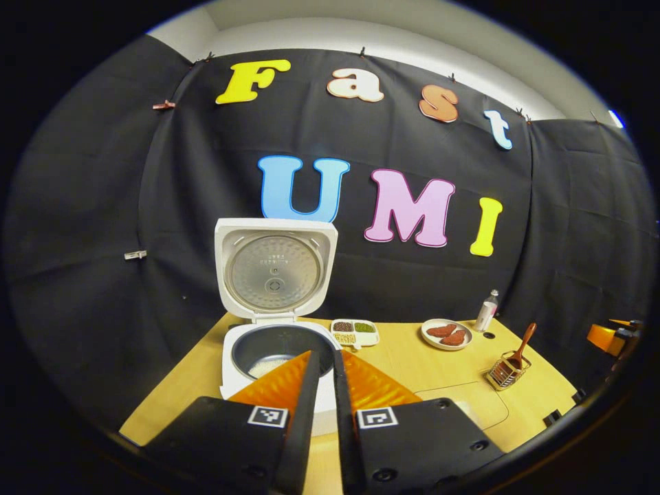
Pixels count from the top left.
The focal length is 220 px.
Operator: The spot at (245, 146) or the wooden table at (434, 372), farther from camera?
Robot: I'd go with the spot at (245, 146).
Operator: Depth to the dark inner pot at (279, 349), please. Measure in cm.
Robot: 46 cm, roughly.
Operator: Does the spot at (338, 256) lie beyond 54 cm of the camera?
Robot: Yes.
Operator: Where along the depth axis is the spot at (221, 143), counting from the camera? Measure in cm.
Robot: About 71 cm from the camera.
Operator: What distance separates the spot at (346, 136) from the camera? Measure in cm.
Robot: The depth is 73 cm.
